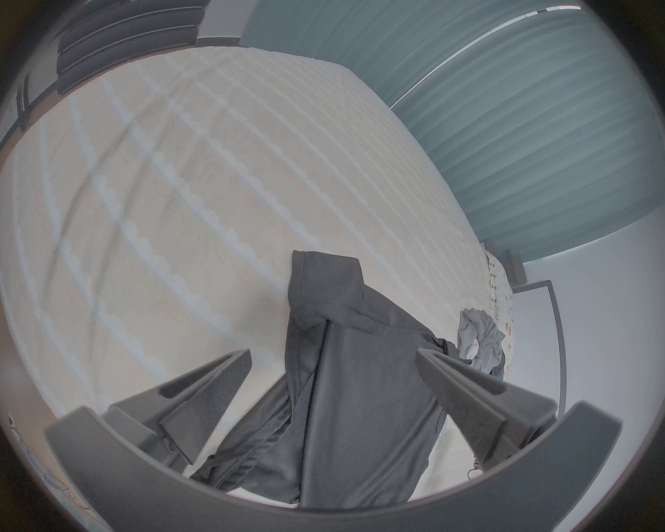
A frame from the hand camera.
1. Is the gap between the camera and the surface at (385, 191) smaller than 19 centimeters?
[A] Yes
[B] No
B
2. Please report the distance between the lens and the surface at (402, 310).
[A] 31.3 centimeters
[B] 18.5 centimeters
A
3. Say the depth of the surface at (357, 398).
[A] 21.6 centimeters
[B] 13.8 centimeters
A
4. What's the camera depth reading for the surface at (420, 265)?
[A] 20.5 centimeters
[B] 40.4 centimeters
B
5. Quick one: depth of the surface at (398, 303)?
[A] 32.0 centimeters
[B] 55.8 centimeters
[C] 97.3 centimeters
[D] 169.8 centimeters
A
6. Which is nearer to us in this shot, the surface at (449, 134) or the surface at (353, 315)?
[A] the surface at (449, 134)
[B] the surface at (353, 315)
B
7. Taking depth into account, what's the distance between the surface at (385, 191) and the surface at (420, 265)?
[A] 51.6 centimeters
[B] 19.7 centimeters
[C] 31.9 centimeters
B
